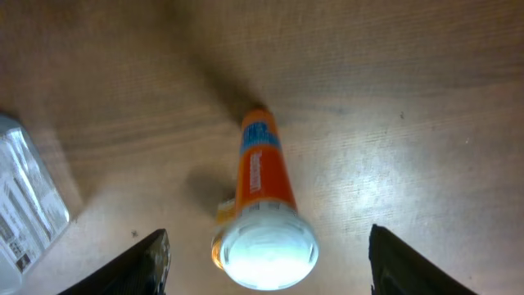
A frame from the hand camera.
(1) What's the depth of the container seen at (33,211) in this frame? In cm, please. Round it. Number only.
Solution: 20
(2) Would you need to slide right to line up with the container seen at (33,211)?
Solution: No
(3) How far from the tips of my gripper is the white cap seen at (277,267)? In cm, please. Round it. Number only.
Solution: 1
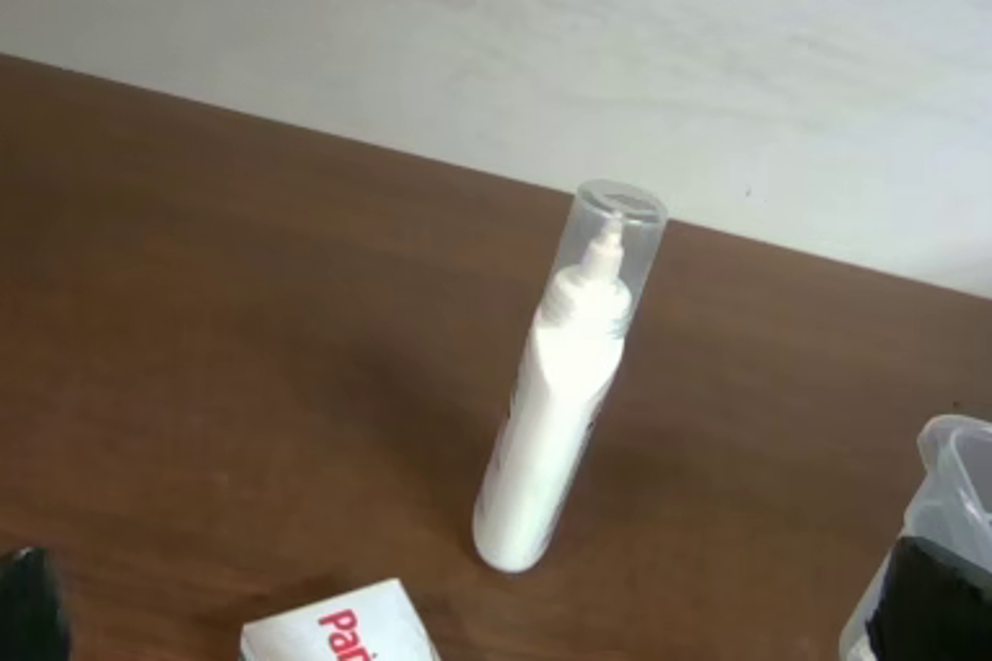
(4) What's the depth of the white spray bottle seen at (617,219) in this frame? In cm, please. Round it. Number only.
Solution: 26
(5) Would you need to slide right to line up with the white spray bottle seen at (617,219)?
Solution: Yes
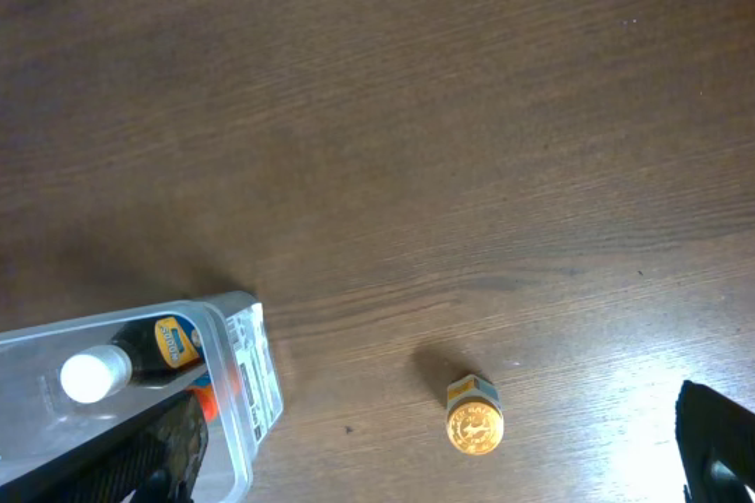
(6) What's the depth of the white cap seen at (95,372) in this frame? In cm, please. Round it. Number only.
Solution: 26
(7) Would you need to slide right to line up with the white cap seen at (95,372)?
Solution: No
